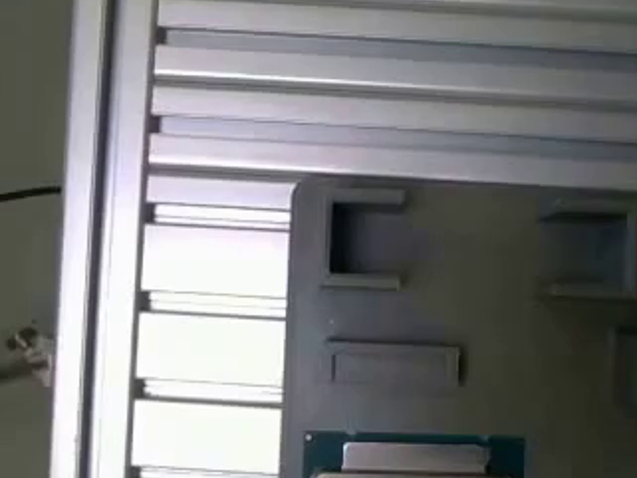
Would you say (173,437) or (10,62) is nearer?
(173,437)

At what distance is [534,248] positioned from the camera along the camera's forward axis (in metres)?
0.341

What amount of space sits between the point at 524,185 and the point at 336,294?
9.6 centimetres

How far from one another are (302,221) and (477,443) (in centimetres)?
19.8

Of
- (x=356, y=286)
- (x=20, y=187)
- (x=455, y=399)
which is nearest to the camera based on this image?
(x=356, y=286)

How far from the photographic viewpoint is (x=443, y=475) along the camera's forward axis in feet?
0.507

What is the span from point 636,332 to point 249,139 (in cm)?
19.2

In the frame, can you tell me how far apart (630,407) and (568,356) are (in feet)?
0.117

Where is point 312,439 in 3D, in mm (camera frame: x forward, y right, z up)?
(161, -1, -42)

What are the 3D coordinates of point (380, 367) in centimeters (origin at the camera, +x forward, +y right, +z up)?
(32.9, 2.6, -5.5)

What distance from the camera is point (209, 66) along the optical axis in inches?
14.19

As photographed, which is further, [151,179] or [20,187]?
[20,187]

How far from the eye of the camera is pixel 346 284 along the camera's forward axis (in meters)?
0.306

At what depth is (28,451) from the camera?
3.884ft

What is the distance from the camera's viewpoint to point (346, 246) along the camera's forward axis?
0.345 m

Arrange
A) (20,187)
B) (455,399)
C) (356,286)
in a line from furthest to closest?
1. (20,187)
2. (455,399)
3. (356,286)

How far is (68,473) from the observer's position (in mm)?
349

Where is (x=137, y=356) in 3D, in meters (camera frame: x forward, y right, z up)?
(0.354, -0.081, -0.053)

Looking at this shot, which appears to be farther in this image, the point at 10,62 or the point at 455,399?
the point at 10,62

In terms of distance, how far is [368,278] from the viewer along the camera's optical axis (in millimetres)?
306

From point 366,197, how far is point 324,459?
16.3 centimetres

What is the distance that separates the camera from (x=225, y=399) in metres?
0.351

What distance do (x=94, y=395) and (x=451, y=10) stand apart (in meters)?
0.236
